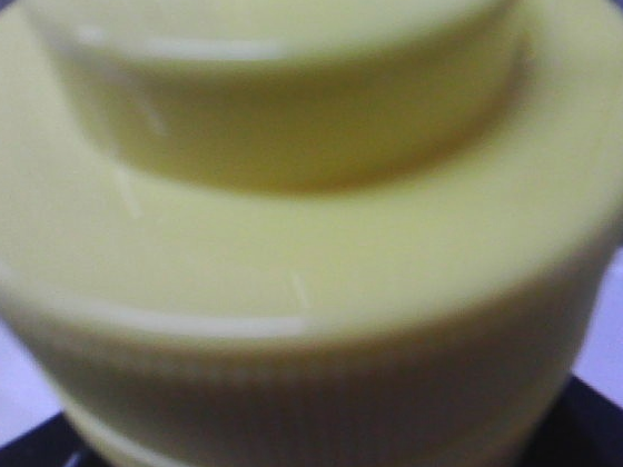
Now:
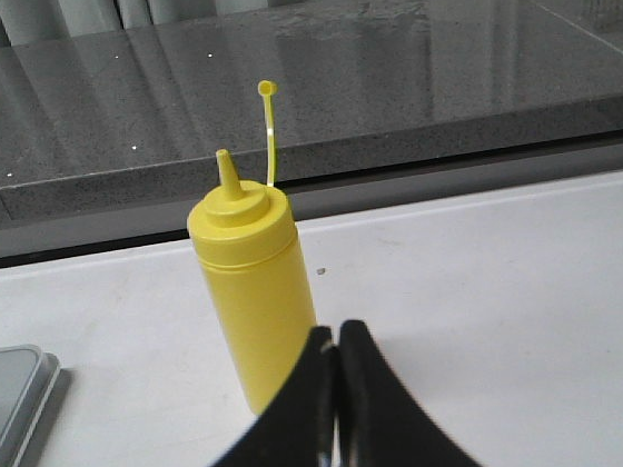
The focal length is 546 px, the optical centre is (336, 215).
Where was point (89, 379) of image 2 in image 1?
out of view
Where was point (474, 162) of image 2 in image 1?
out of view
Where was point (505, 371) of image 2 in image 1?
out of view
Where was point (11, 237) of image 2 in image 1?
out of view
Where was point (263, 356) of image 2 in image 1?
out of view
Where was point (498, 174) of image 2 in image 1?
out of view
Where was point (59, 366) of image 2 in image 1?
out of view
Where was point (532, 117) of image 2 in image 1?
out of view
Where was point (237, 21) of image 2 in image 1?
out of view
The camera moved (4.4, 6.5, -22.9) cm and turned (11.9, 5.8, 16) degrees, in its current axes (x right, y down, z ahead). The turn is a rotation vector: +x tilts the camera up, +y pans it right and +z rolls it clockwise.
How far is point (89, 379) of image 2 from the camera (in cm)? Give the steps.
Match in image 1: out of view, so can't triangulate
Depth by eye ≈ 45.1 cm
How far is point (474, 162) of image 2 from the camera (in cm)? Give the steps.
Match in image 1: out of view, so can't triangulate
Depth by eye ≈ 59.0 cm
